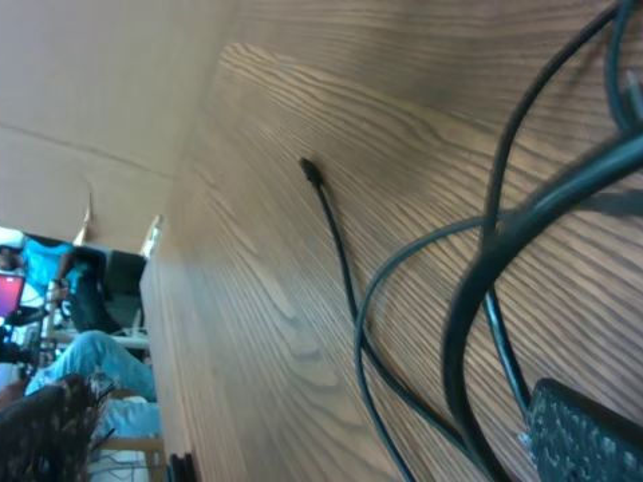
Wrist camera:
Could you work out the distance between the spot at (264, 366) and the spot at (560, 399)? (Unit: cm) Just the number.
28.0
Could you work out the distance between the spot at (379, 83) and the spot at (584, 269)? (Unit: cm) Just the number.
18.4
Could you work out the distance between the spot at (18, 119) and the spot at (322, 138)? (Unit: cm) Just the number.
50.0
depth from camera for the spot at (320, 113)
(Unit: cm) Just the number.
34.6
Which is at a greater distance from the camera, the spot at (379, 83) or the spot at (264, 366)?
spot at (264, 366)
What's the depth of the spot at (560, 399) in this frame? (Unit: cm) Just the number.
8.3
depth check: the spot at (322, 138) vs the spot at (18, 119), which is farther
spot at (18, 119)
